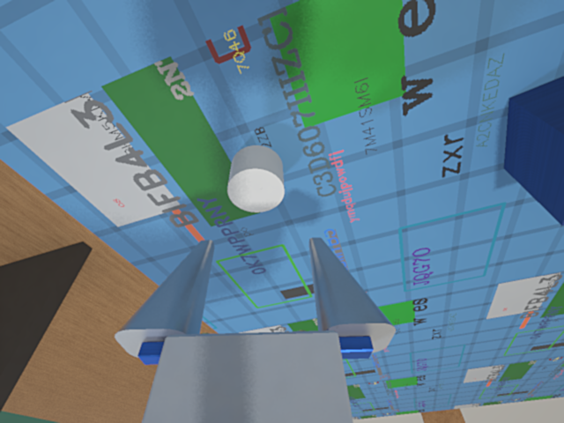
the point at column 46, row 265 depth value ... 4.1 ft
estimated depth of the point at column 17, row 241 ... 4.2 ft
farthest of the point at column 426, row 181 and the cylinder at column 256, row 179 ... the point at column 426, row 181
camera range to the point at column 100, row 350 ... 7.1 ft
depth of the point at column 434, row 319 ... 1.3 ft
less depth (the point at column 115, row 273 vs the point at column 67, row 287) ... the point at column 67, row 287
Euclidean distance the cylinder at column 256, row 179 to the point at column 17, row 241 ... 5.3 ft
estimated 3D distance, the point at column 46, row 265 to the point at column 67, row 287 ... 0.6 ft
